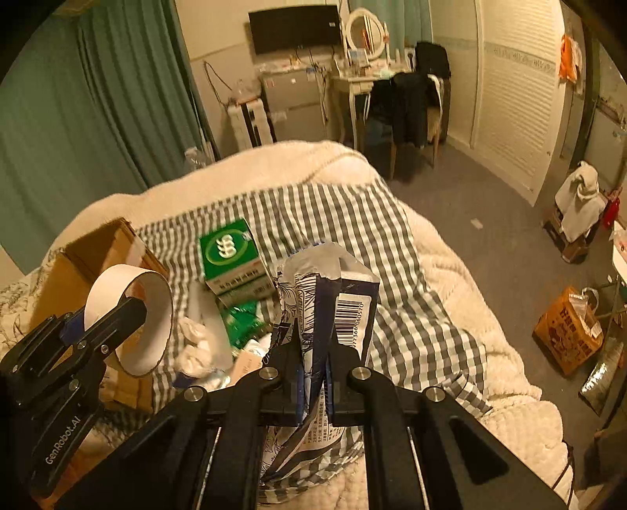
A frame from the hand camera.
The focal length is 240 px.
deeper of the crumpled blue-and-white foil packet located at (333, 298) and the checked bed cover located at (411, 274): the checked bed cover
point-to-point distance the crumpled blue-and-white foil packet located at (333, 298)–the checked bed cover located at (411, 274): 10.6 inches
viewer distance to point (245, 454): 1.7 inches
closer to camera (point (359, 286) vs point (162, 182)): point (359, 286)
